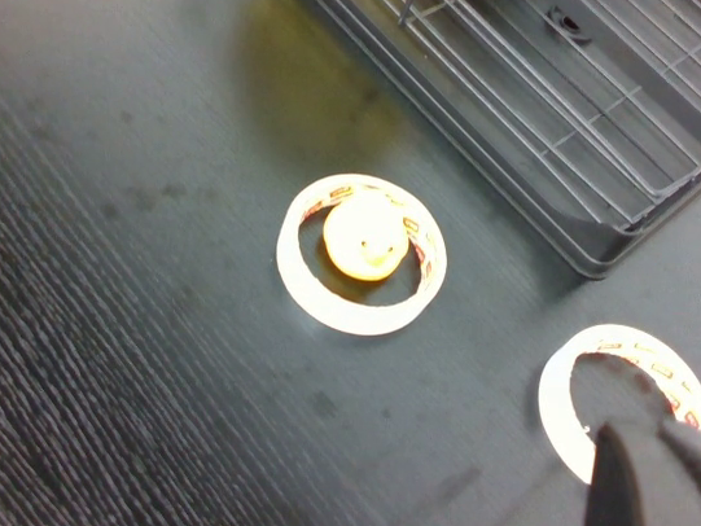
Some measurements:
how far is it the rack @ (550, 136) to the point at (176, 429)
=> ~31.1 cm
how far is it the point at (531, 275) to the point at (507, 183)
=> ~6.3 cm
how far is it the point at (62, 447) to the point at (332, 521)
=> ~13.0 cm
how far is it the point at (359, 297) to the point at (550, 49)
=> ~27.0 cm
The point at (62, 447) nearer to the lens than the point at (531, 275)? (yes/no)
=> yes
